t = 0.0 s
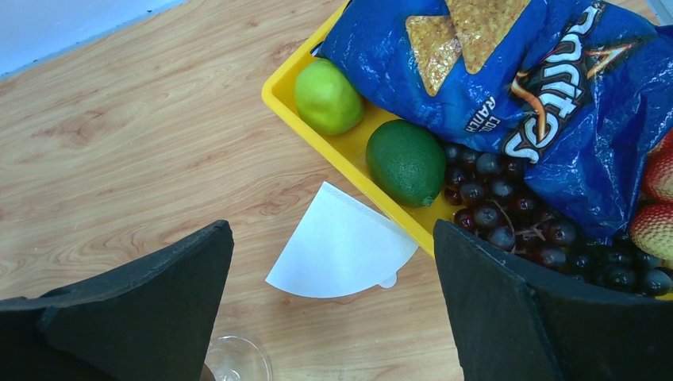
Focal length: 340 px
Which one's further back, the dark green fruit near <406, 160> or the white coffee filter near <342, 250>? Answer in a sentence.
The white coffee filter is farther.
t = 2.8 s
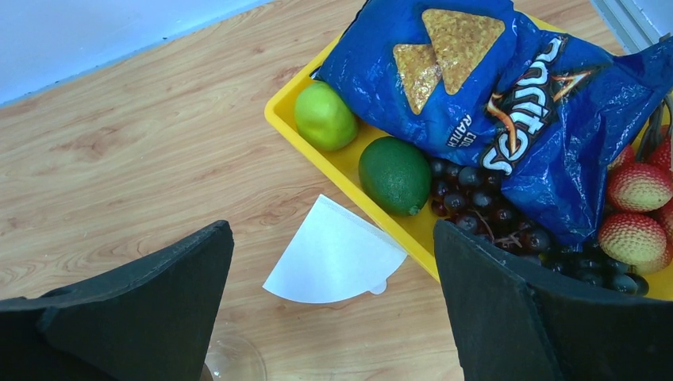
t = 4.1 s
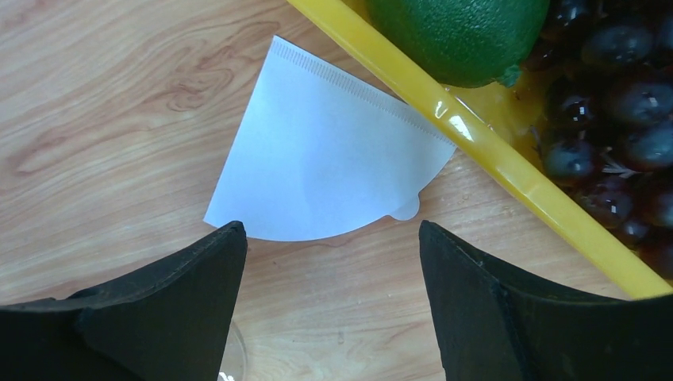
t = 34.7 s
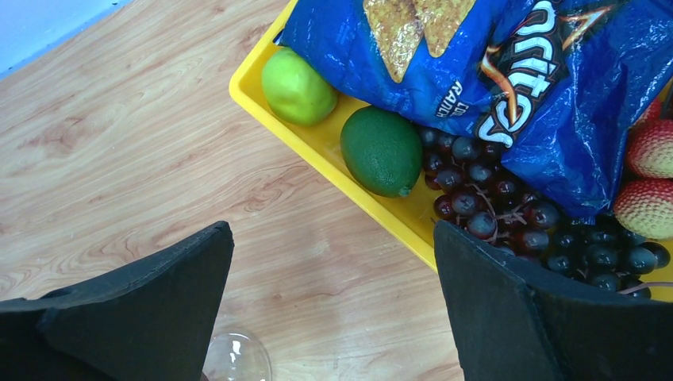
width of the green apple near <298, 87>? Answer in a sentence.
It measures about 0.070 m.
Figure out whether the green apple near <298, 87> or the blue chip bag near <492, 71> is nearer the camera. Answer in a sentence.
The blue chip bag sits closer.
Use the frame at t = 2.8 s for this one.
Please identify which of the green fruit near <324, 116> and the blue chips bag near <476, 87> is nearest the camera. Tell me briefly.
The blue chips bag, I think.
